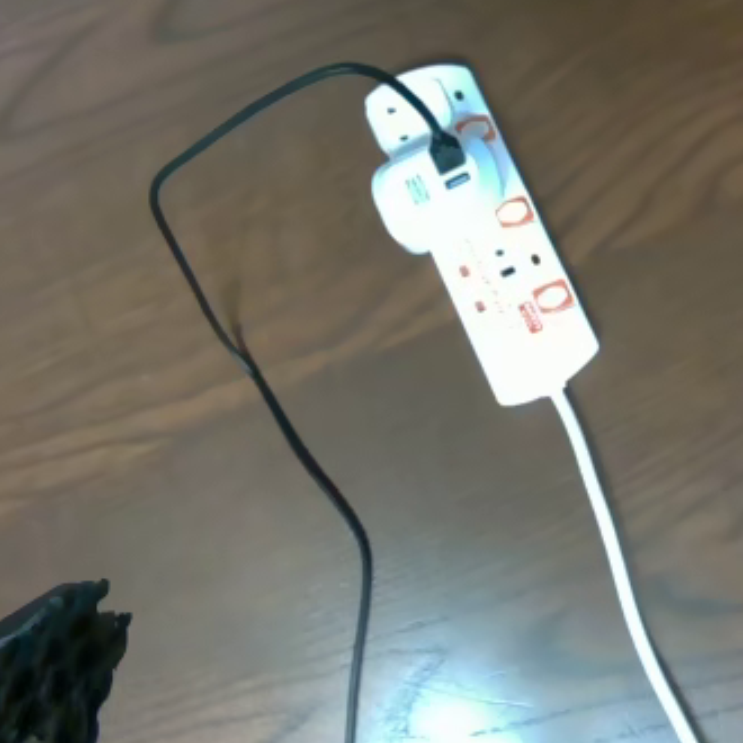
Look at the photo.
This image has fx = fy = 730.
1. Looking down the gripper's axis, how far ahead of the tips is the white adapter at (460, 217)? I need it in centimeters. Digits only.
31.6
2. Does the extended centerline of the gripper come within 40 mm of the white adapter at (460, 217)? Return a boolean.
True
